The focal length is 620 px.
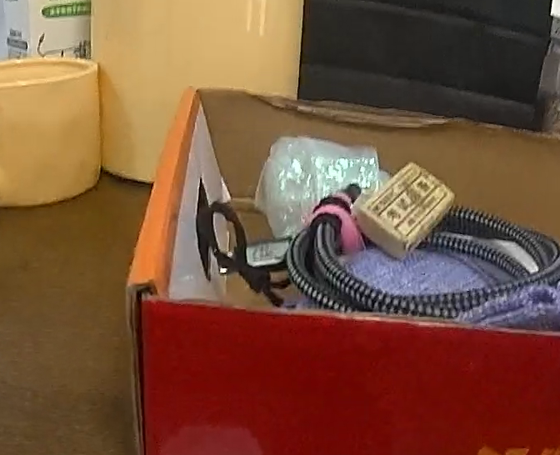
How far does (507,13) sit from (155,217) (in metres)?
0.440

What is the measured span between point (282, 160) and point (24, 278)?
13.3cm

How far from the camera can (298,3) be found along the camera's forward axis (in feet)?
1.277

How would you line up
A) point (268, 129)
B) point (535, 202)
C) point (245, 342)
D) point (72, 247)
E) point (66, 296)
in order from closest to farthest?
point (245, 342)
point (66, 296)
point (72, 247)
point (268, 129)
point (535, 202)

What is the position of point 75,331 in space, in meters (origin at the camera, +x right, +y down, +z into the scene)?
(-0.082, 0.041, 0.239)

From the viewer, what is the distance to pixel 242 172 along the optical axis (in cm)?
35.4

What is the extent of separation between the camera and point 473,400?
0.141 metres

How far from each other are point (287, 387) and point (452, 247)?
10.3 centimetres

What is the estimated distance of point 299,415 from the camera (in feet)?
0.461

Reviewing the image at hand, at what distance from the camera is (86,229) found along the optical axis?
32.7 cm

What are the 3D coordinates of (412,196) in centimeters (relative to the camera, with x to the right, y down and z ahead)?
(4.7, -1.2, 21.9)

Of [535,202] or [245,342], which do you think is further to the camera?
[535,202]

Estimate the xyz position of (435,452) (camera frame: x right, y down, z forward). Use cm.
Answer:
(4.1, 5.6, 15.0)

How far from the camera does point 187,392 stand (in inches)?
5.34

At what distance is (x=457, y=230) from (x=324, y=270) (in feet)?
0.217

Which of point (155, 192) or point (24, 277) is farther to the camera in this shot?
point (24, 277)

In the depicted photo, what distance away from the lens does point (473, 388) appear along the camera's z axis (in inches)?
5.48

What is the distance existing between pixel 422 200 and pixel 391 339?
3.83 inches

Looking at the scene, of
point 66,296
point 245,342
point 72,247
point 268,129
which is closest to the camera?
point 245,342

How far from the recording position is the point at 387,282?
0.193 m

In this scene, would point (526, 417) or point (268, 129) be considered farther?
point (268, 129)

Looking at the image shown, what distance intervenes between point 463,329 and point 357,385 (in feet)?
0.089

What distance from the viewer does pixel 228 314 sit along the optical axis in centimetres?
12.7
